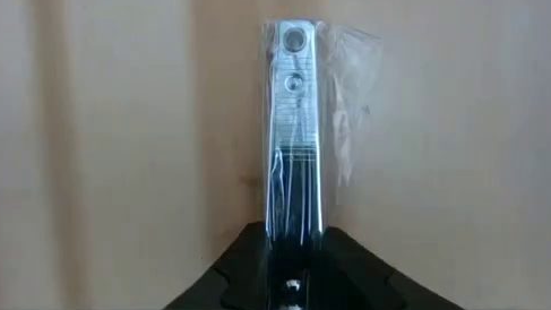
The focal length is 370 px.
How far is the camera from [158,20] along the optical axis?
10.1 centimetres

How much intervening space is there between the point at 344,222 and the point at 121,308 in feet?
0.229

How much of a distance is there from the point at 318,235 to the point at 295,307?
19 millimetres

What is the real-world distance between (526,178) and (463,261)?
32 millimetres

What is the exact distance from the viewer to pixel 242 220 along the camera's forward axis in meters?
0.105

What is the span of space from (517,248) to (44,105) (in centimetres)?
14.6

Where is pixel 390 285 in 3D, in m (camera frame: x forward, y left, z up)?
(0.067, -0.021, -0.024)

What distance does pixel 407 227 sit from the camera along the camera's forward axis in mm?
111

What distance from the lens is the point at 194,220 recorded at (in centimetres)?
10.4

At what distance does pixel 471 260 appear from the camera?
0.113 m

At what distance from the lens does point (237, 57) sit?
0.341 feet

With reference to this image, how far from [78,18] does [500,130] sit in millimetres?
125

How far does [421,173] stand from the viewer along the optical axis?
0.111 meters

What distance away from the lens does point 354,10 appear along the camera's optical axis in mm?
107

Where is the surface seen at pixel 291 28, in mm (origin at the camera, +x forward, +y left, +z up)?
(101, -4, 34)

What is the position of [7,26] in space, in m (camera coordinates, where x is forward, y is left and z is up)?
(0.097, 0.072, 0.035)

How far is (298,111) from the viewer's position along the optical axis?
99 millimetres

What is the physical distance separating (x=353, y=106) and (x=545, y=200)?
67 mm
